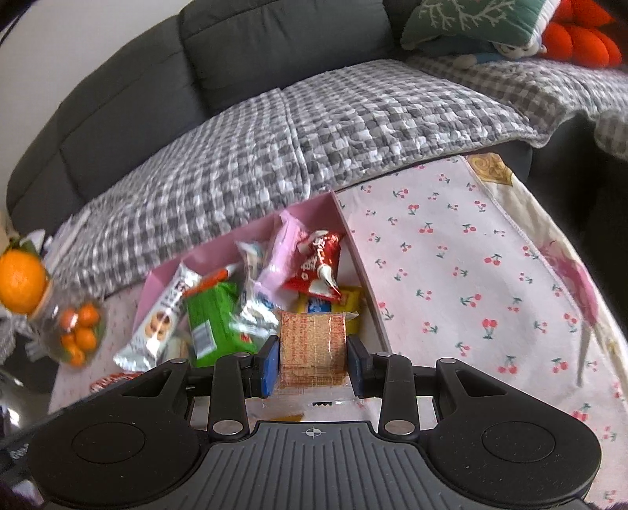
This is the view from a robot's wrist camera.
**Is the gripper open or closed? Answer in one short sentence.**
The gripper is closed around a small orange-brown pack in clear wrapping.

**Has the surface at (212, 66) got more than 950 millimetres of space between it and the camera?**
no

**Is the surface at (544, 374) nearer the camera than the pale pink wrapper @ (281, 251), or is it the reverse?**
the surface at (544, 374)

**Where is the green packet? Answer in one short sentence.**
The green packet is in the pink box.

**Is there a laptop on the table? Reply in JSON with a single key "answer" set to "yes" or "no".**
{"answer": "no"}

